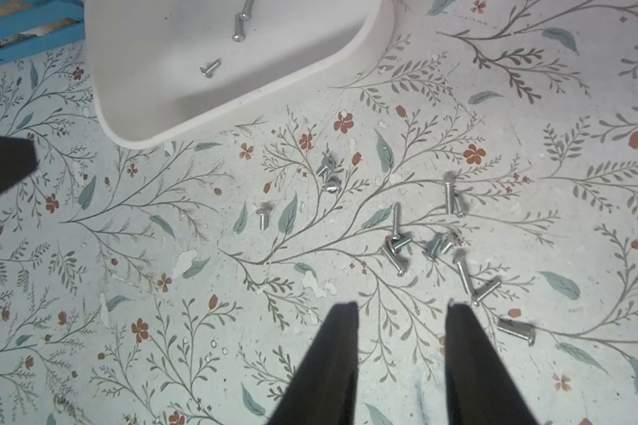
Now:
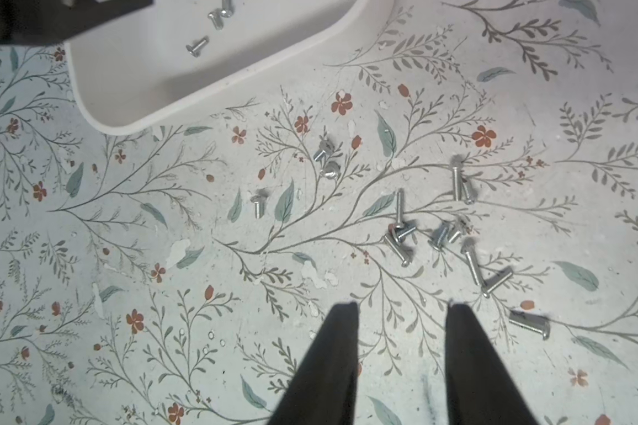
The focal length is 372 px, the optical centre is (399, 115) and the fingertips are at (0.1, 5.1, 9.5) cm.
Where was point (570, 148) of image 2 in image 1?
[553, 166]
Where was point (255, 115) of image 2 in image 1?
[262, 132]
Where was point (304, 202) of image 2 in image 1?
[306, 215]
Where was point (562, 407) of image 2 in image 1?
[548, 411]
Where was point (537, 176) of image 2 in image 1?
[523, 191]
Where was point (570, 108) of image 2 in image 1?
[553, 129]
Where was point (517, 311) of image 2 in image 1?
[505, 319]
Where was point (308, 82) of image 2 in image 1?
[312, 102]
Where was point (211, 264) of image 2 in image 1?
[215, 274]
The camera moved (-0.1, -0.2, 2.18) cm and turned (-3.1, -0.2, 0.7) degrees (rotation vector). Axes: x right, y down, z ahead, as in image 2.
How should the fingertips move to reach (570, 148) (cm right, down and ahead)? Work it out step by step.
In image 1: (553, 166)
Lens distortion: small
Without the rotation = (553, 166) rotated by (3.1, 0.2, -0.7) degrees = (554, 144)
Shift in x = 554 - 570 = -16 px
Pixels from centre = 554 - 399 = 155 px
Depth = (focal length * move right - pixels from centre * move ahead) / shift = (372 * (-0.1) - 155 * 2.18) / (-16) = (-37.2 - 337.9) / (-16) = -375.1 / (-16) = 23.4 cm
Right of the camera ≈ 10.8 cm
Down from the camera ≈ 1.9 cm
Offset = (right, down, depth) - fingertips = (10.8, 1.9, 23.4) - (0.1, 5.1, 9.5) = (10.7, -3.2, 13.9) cm
If I closed now, would that point be between the fingertips? no
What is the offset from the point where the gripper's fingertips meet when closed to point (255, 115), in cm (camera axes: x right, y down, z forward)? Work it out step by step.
In image 1: (262, 132)
Lens distortion: small
Without the rotation = (262, 132) rotated by (3.1, 0.2, -0.7) degrees = (264, 114)
Shift in x = 264 - 255 = 9 px, too small to triangulate
Depth by eye ≈ 29.9 cm
Right of the camera = (x - centre x) * depth / focal length = (255 - 399) * 29.9 / 372 = -11.6 cm
Down from the camera = (y - centre y) * depth / focal length = (115 - 115) * 29.9 / 372 = 0.0 cm
Offset = (right, down, depth) - fingertips = (-11.6, 0.0, 29.9) - (0.1, 5.1, 9.5) = (-11.7, -5.1, 20.4) cm
If I closed now, would that point be between the fingertips? no
